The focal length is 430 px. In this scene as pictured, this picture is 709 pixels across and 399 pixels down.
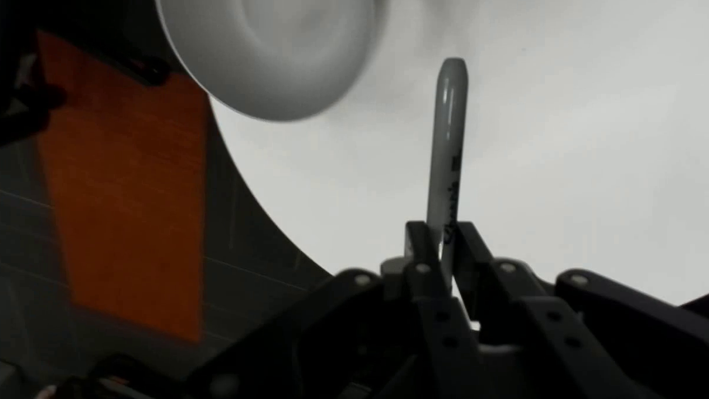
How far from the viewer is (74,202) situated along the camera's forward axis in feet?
5.06

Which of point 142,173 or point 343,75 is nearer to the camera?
point 343,75

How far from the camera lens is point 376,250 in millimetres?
532

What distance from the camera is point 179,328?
1802mm

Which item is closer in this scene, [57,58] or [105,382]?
[57,58]

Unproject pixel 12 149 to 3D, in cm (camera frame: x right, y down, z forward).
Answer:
(-115.7, -16.7, 147.4)

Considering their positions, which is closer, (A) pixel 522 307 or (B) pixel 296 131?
(A) pixel 522 307

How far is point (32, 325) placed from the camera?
203.1cm

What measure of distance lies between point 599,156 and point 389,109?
0.20 metres

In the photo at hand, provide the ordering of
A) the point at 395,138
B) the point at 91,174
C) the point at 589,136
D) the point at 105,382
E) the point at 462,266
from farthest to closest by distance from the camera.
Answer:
the point at 105,382 → the point at 91,174 → the point at 395,138 → the point at 589,136 → the point at 462,266

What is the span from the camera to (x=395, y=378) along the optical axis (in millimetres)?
87

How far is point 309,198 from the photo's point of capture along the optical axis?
1.707 feet

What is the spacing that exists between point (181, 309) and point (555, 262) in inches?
63.12

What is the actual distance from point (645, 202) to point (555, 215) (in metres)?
0.08

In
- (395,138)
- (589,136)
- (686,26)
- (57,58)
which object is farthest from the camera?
(57,58)

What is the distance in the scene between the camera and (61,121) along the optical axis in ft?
4.50

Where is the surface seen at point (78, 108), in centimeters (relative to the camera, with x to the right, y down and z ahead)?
(-84.5, -27.7, 133.3)

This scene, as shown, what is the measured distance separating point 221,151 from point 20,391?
2.04m

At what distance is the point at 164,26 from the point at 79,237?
1.56m

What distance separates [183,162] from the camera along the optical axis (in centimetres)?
135.6

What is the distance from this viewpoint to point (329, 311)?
0.11 metres

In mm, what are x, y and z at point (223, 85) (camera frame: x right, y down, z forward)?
(-121, -105, 399)

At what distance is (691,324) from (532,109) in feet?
1.06
